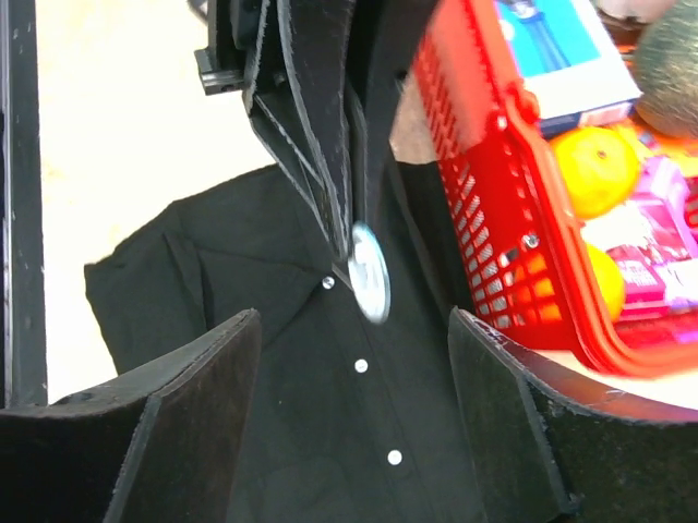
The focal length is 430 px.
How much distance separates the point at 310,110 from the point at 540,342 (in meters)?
0.218

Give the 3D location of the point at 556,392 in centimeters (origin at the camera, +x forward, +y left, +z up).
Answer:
(7.7, -3.6, -2.2)

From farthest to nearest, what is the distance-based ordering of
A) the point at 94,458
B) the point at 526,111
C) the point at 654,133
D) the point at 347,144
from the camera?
the point at 654,133
the point at 526,111
the point at 347,144
the point at 94,458

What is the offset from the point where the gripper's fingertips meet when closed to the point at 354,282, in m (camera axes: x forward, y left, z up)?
(0.045, 0.000, 0.011)

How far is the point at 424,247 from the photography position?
41.1 cm

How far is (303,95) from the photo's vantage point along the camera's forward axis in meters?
0.140

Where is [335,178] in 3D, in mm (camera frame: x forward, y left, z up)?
(167, 9, 35)

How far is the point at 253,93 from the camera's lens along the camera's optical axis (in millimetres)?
172

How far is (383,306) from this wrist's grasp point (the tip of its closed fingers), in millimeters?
29

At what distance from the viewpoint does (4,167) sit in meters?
0.458

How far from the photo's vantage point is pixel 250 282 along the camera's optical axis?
42.7 centimetres

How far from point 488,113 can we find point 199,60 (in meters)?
0.197

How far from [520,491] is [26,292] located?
19.52 inches

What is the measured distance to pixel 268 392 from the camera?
0.403 m

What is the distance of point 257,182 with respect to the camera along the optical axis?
464 mm

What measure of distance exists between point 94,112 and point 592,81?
1.667 feet

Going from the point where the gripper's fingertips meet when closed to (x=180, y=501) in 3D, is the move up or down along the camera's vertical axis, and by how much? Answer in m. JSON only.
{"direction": "down", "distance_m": 0.027}

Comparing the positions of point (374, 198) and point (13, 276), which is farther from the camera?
point (13, 276)

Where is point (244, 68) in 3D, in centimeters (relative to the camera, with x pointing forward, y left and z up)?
(17.1, 4.5, 8.0)

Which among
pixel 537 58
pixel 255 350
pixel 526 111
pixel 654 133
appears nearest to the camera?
pixel 255 350

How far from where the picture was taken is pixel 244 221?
1.476ft

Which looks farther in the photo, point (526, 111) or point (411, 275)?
point (411, 275)

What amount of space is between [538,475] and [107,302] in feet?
1.387

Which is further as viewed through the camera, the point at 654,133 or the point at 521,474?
the point at 654,133

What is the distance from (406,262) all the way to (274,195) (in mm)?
158

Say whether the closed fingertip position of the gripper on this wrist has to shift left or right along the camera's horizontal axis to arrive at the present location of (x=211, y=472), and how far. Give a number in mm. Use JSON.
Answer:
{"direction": "left", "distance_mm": 32}

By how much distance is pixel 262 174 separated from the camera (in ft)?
1.531
